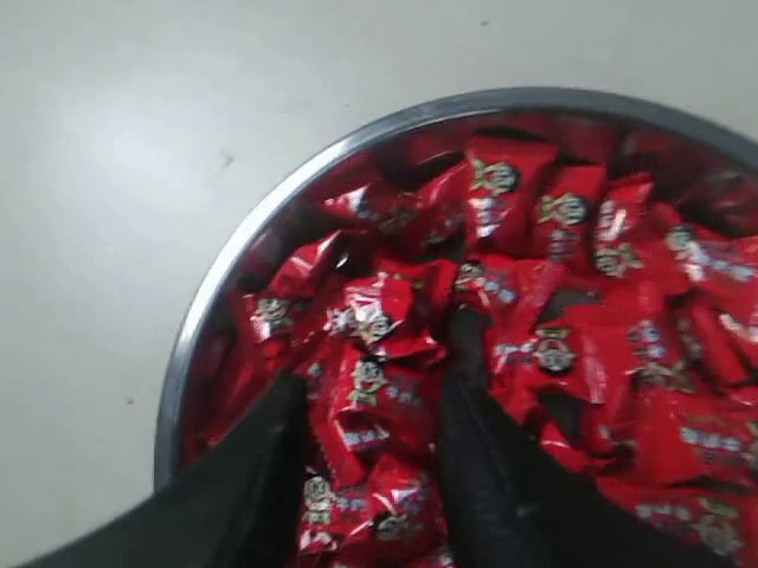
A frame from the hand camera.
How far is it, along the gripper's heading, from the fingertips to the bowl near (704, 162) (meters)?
approximately 0.070m
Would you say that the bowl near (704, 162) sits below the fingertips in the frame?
no
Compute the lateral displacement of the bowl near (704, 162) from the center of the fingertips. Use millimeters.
98mm to the right
